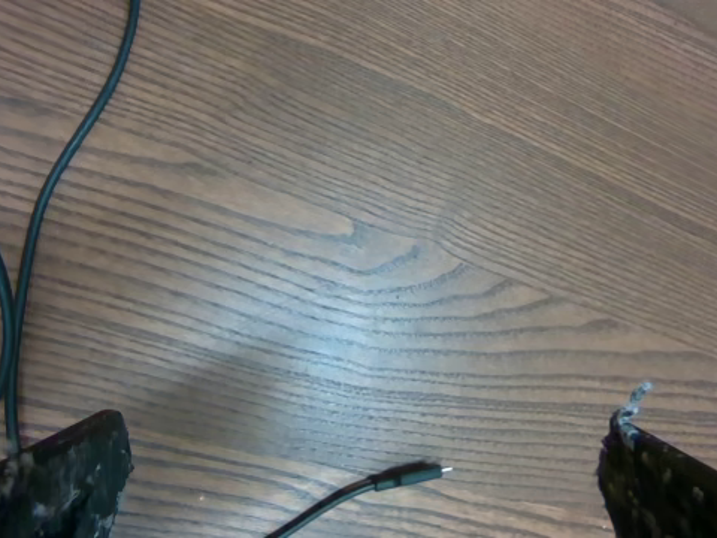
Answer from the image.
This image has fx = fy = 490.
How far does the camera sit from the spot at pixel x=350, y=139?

26.4cm.

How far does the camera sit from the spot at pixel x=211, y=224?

23.3cm.

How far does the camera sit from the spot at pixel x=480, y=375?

27.0cm.

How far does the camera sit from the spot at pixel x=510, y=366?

27.7cm.

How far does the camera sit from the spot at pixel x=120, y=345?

21.3cm.

